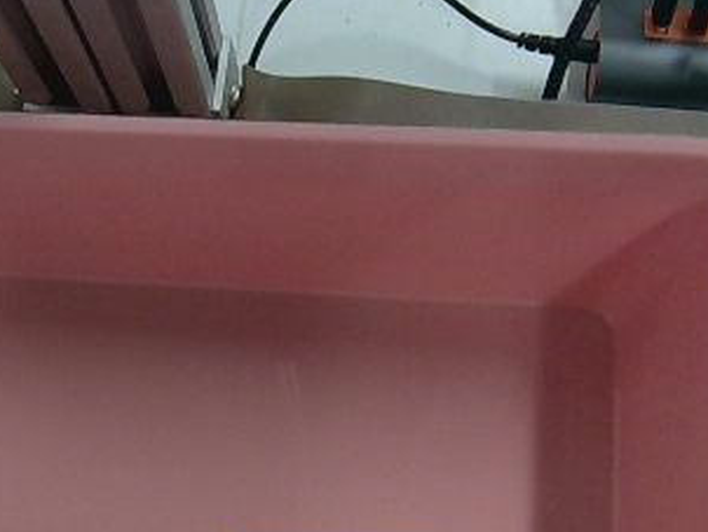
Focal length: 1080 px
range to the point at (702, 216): 10.5 in
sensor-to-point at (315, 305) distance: 13.6 in
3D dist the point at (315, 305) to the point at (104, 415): 3.0 in
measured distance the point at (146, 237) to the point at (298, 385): 2.6 in
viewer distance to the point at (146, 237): 12.4 in
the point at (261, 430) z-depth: 13.1 in
